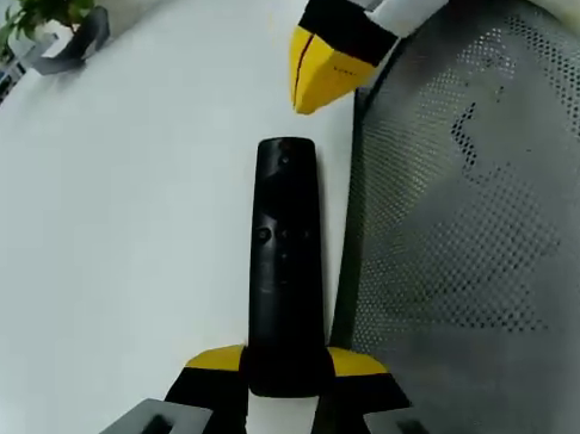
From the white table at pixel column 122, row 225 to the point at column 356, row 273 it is 165 millimetres.
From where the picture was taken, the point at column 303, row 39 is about 96 millimetres away.
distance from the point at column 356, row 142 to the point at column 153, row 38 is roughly 349 millimetres
